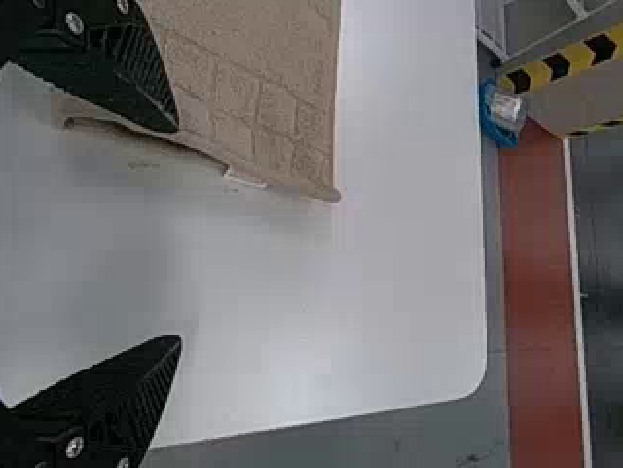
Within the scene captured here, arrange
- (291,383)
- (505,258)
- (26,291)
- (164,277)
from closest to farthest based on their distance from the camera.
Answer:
1. (26,291)
2. (164,277)
3. (291,383)
4. (505,258)

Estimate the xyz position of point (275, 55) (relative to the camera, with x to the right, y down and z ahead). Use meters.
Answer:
(-0.023, -0.118, 0.281)

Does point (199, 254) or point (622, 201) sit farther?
point (622, 201)

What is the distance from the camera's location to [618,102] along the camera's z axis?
2.11 m

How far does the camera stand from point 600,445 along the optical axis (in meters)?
2.46

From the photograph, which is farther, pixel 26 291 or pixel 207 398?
pixel 207 398

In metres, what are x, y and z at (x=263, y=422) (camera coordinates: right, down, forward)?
(-0.027, 0.108, 0.245)

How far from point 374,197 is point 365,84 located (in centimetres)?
9.5

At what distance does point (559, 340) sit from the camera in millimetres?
2286

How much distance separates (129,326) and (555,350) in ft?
8.45

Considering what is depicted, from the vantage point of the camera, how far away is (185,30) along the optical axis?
0.25 metres

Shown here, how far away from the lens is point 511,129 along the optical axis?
1.96m

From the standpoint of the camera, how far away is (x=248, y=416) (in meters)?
0.24

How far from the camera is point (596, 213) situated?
2.92 metres

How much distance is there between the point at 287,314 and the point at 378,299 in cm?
8.4

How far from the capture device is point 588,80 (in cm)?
196.7

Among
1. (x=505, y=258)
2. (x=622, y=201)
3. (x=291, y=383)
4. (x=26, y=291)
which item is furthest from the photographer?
(x=622, y=201)

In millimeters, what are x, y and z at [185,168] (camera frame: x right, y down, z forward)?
(-70, -36, 242)

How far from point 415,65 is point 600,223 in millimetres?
3273

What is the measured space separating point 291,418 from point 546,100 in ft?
8.03

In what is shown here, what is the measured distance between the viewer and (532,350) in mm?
2081

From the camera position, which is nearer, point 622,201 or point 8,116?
point 8,116

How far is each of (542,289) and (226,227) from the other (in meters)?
2.39
